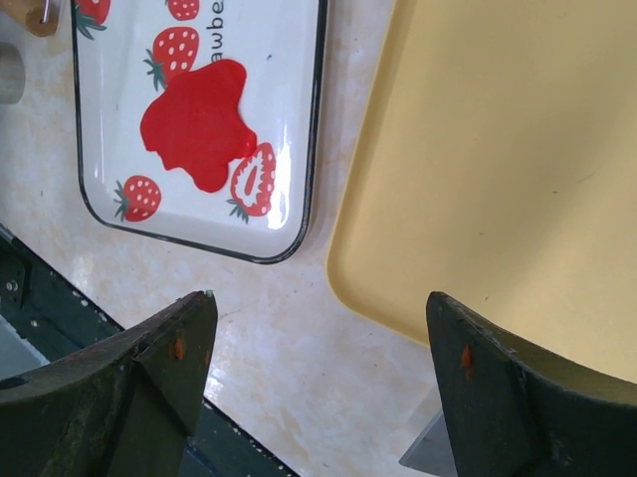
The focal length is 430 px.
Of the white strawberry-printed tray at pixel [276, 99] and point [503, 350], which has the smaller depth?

point [503, 350]

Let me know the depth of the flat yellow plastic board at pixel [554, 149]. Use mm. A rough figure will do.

247

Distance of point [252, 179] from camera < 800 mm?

yes

